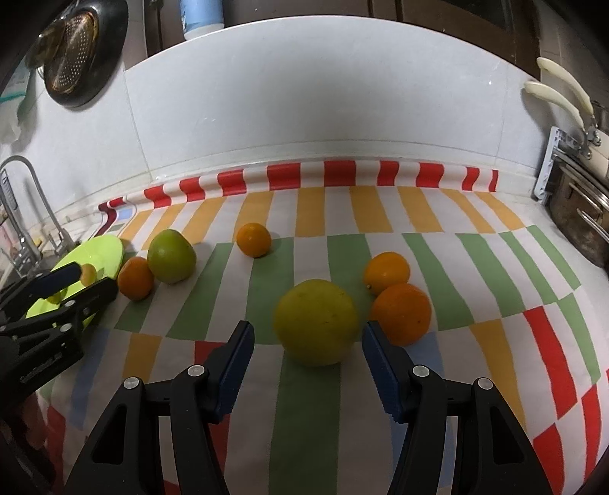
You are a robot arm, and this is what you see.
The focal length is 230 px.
Q1. Nearer to camera: the spot at pixel (376, 280), or the spot at pixel (351, 96)?
Options: the spot at pixel (351, 96) | the spot at pixel (376, 280)
A1. the spot at pixel (376, 280)

Q2. Depth check: is the spot at pixel (378, 246) in front of the spot at pixel (226, 298) from the camera's point of view?
Options: Yes | No
A2. No

Q3. I need the actual distance from the spot at pixel (226, 298) to the spot at pixel (393, 155), not the on-screen one.
Options: 44 cm | 28 cm | 18 cm | 11 cm
A3. 28 cm

Q4. Camera-to-spot at pixel (497, 323) range?
Options: 25 cm | 44 cm | 14 cm
A4. 14 cm

Q5. What's the 3D distance the spot at pixel (351, 96) to the spot at pixel (376, 280)?
Options: 24 cm | 12 cm | 6 cm
A5. 24 cm

